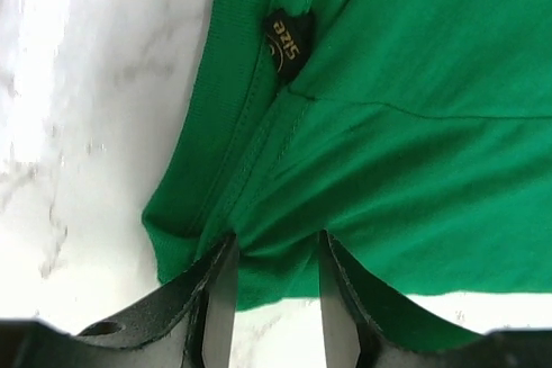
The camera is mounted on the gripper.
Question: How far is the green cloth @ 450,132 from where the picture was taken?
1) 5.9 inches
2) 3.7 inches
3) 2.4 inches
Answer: 1

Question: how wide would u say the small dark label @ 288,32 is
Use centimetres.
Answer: 1.2 centimetres

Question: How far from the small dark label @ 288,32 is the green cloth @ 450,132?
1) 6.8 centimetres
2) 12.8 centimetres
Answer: 1

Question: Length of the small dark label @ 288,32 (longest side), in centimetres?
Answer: 1.8 centimetres

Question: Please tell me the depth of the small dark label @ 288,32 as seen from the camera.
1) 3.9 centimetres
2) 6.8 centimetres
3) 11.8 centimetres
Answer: 3

